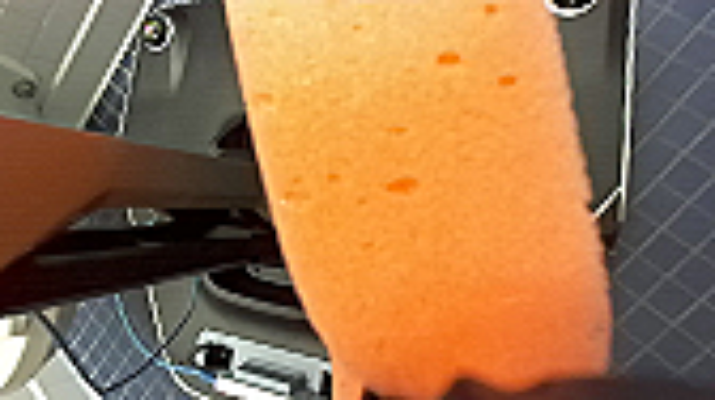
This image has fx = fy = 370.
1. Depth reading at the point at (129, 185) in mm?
163 mm
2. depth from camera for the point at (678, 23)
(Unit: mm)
564 mm
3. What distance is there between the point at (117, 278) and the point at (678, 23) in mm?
793 mm
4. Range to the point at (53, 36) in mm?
828 mm
